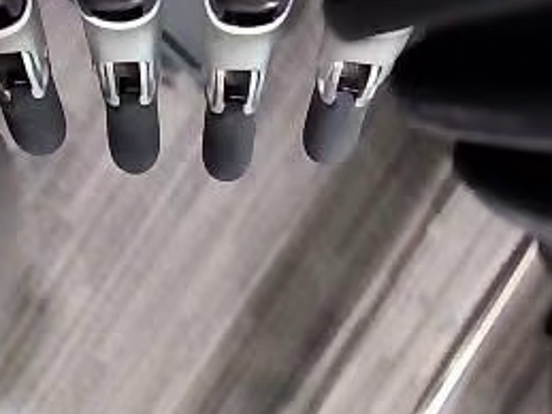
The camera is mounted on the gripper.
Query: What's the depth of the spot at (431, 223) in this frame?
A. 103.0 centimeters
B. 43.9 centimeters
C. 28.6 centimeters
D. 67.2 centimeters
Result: A
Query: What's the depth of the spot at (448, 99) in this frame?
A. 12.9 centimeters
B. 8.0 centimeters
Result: B
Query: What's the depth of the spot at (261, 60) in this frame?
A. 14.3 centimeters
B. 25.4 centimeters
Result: A
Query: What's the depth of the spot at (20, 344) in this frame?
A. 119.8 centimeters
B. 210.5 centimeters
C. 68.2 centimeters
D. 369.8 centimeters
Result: C
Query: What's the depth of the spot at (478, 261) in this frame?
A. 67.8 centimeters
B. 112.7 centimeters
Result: B
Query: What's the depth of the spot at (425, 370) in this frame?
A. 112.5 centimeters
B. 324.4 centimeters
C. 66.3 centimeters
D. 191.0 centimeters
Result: A
